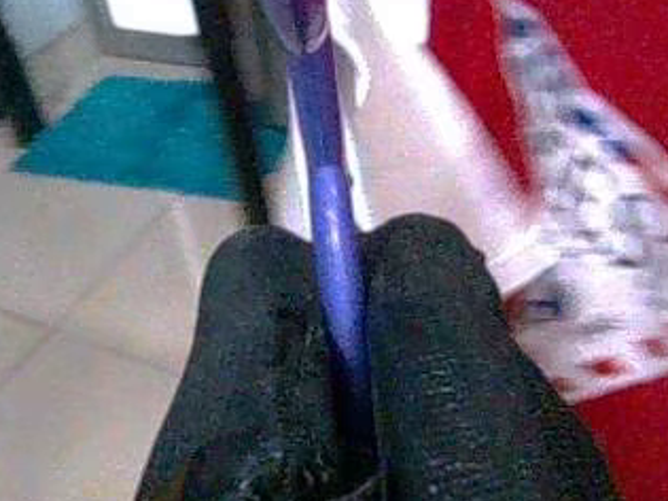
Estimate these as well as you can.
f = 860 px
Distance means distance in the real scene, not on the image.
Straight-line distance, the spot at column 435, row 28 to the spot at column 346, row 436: 40.2 cm.
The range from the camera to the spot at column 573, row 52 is 37.1 cm.
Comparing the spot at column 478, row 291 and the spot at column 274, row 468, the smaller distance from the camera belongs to the spot at column 274, row 468.
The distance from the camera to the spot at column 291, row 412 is 6.7 cm.
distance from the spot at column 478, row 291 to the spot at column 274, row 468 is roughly 3.2 cm
